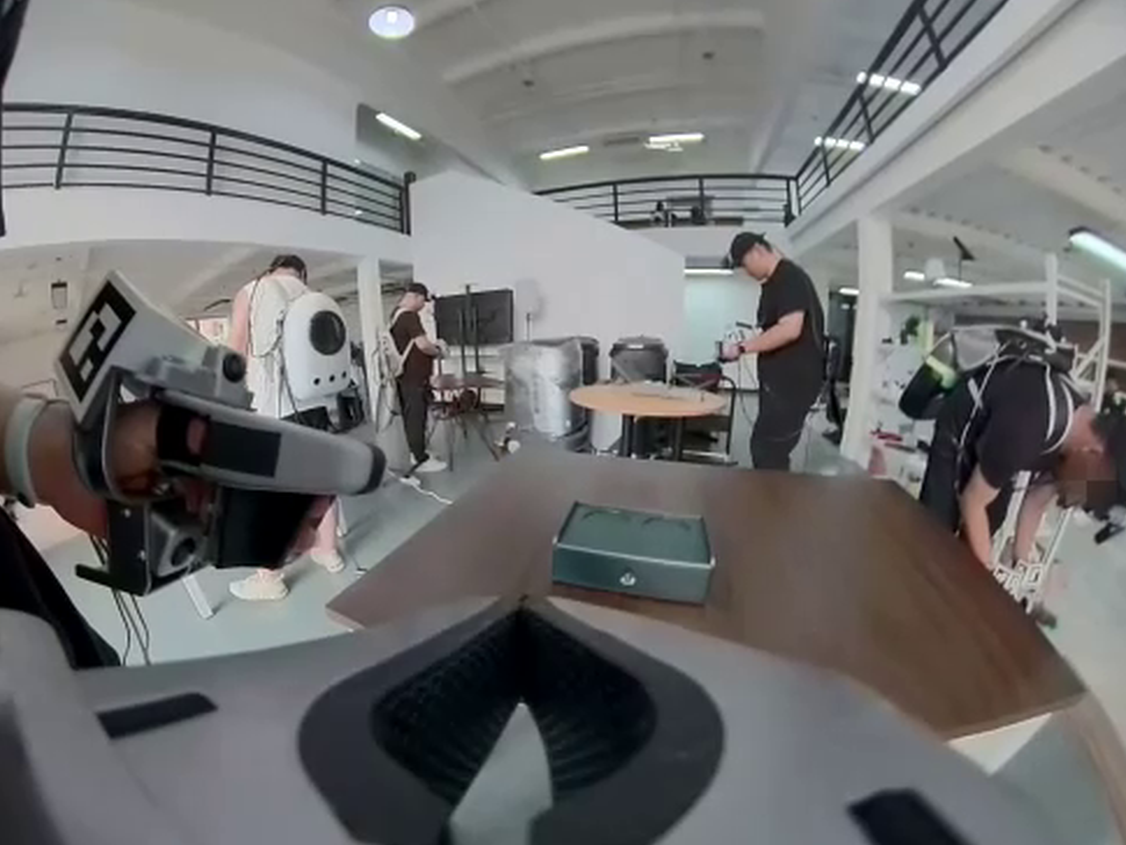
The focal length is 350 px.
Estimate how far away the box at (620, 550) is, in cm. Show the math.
Actual size ≈ 23.8 cm
Edge pixels: (556, 542), (713, 562)
Size in the image = √((713 - 556)² + (562 - 542)²) = 158 px
Distance from the camera = focal length × actual size / size in the image = 350 × 23.8 / 158 = 52.7 cm
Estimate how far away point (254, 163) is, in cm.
270.2
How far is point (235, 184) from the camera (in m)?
2.62
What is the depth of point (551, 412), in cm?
312.3
